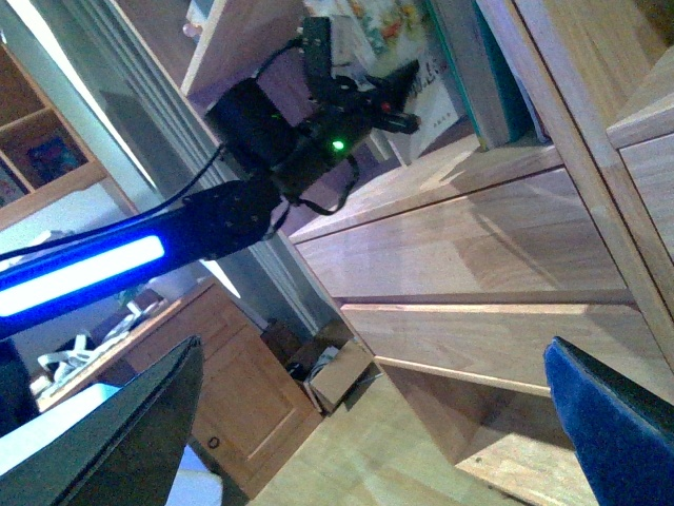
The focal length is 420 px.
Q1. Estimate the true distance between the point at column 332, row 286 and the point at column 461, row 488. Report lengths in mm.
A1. 674

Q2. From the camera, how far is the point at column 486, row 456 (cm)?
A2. 102.6

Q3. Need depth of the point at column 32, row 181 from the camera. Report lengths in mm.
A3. 1436

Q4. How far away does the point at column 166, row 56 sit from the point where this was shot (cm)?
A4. 67.2

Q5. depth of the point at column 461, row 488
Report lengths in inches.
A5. 42.5

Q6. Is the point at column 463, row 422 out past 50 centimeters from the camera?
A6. yes

